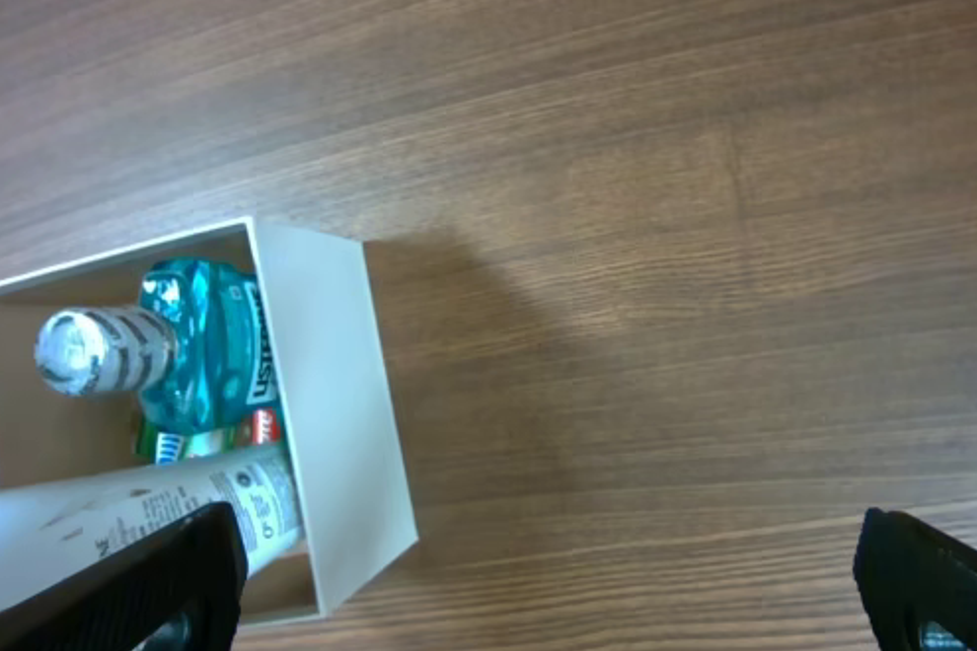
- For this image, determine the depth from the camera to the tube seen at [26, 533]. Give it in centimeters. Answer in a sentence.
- The tube seen at [26, 533] lies at roughly 20.4 cm from the camera.
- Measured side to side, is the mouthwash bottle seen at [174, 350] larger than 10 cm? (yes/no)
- no
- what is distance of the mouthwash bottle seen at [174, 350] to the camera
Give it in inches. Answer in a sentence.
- The distance from the camera to the mouthwash bottle seen at [174, 350] is 9.9 in.
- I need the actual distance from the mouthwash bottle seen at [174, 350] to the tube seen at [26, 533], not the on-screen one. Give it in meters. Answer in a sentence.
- As the crow flies, the mouthwash bottle seen at [174, 350] to the tube seen at [26, 533] is 0.076 m.
